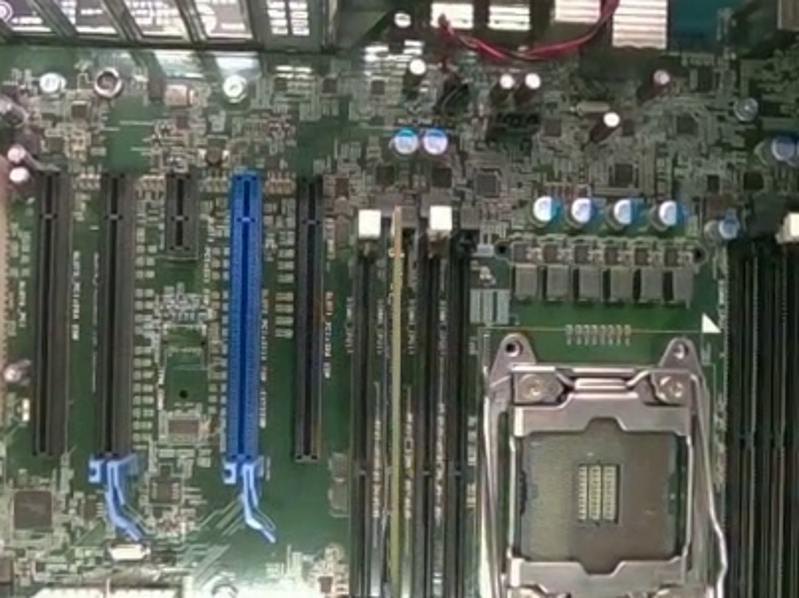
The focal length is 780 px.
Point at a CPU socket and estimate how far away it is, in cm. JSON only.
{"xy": [597, 484], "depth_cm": 25.3}
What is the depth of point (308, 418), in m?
0.250
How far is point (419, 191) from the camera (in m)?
0.254
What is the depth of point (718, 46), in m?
0.260
